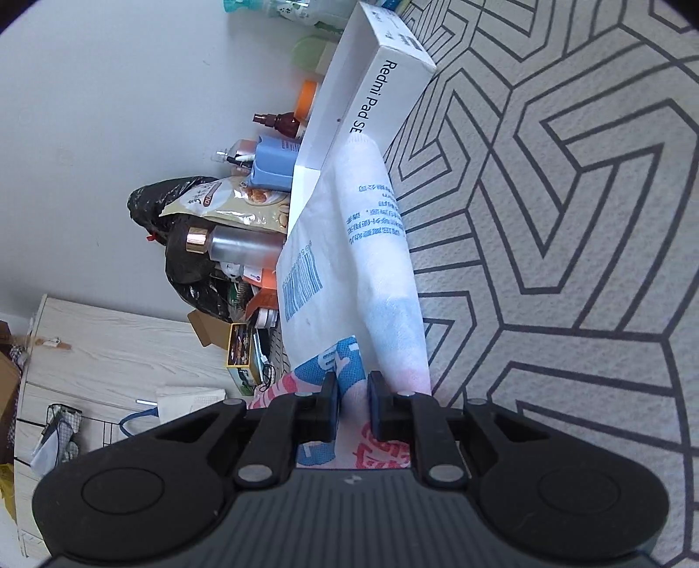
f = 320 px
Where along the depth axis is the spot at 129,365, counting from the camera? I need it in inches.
39.8 in
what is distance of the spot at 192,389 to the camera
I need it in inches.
39.0 in
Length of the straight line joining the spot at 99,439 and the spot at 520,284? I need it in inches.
50.4 in
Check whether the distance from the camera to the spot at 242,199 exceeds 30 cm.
yes
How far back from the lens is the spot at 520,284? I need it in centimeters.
10.6 cm
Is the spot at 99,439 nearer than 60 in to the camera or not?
yes
